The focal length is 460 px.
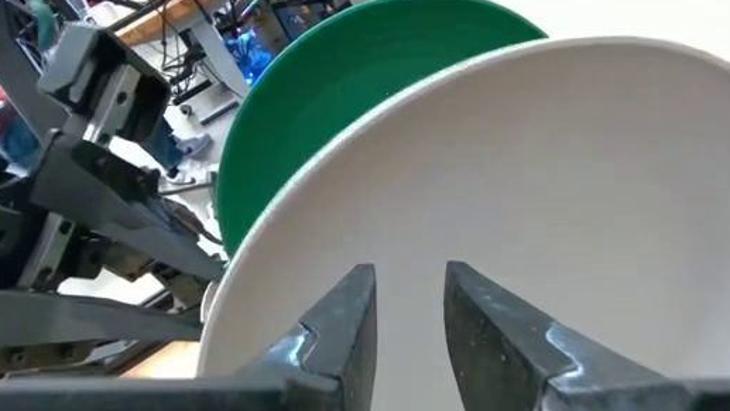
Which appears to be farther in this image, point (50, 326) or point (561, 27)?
point (561, 27)

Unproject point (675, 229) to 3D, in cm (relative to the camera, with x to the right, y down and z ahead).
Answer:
(12.1, 0.9, 17.7)

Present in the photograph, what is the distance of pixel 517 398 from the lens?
2.68 inches

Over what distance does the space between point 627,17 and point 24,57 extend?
0.69 metres

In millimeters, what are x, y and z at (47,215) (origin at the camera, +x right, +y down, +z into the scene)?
(-122, 4, 174)

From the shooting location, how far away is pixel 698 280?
18.4cm

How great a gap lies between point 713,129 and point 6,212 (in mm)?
250

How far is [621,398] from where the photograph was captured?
0.149 feet

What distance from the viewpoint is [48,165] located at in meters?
0.17

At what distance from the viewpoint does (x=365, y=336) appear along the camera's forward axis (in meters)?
0.08

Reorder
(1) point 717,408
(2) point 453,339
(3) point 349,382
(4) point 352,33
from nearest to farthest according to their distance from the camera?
(1) point 717,408
(3) point 349,382
(2) point 453,339
(4) point 352,33

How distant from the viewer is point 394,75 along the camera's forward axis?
256 millimetres

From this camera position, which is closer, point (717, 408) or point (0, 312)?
point (717, 408)

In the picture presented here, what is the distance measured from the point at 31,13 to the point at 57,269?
14.18 inches

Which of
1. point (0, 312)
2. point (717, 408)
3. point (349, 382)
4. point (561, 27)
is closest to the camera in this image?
point (717, 408)

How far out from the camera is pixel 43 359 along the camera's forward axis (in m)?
0.17

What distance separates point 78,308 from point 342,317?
0.13 meters

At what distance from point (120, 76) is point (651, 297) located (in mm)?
243

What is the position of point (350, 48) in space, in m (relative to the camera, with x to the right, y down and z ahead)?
(-0.008, -0.086, 0.250)

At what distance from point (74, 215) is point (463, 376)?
0.491 feet

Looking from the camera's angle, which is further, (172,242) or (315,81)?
(315,81)

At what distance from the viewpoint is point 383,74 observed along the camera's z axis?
0.839 feet

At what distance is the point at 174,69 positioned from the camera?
2.63 meters
